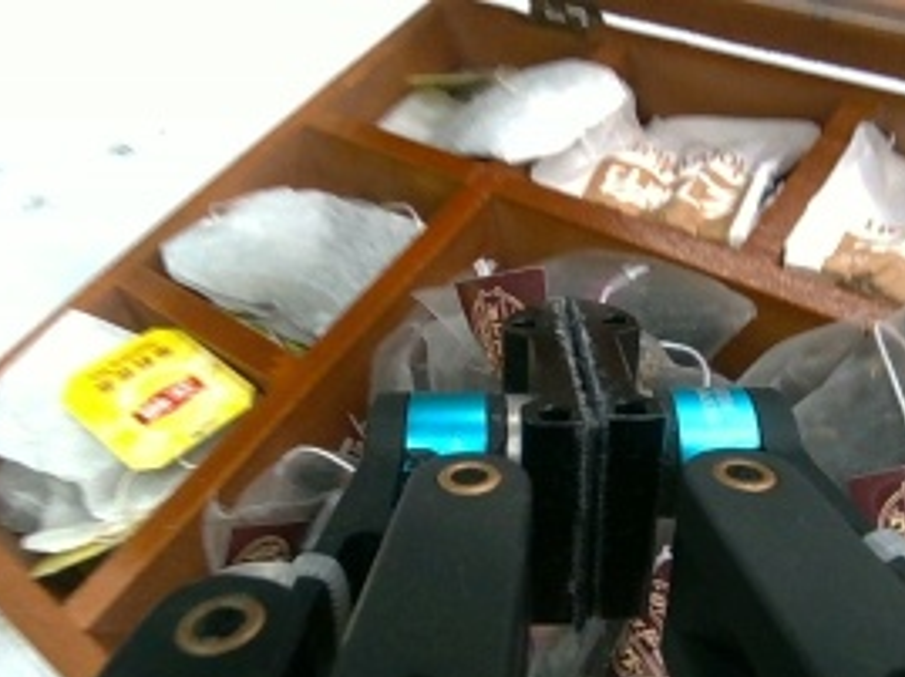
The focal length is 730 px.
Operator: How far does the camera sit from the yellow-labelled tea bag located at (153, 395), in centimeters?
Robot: 14.6 centimeters
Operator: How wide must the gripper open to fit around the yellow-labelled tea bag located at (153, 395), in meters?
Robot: 0.027 meters
